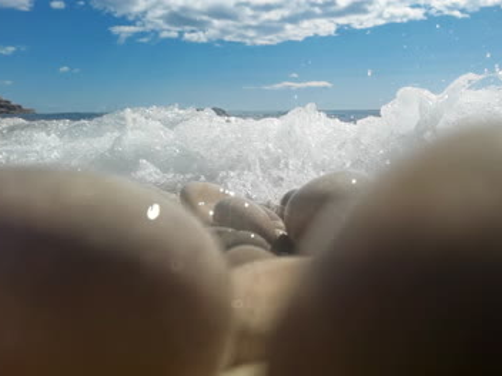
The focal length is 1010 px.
The smooth stone at x=261, y=304 lies at a distance from the wet stone at x=246, y=217 of about 10 inches.
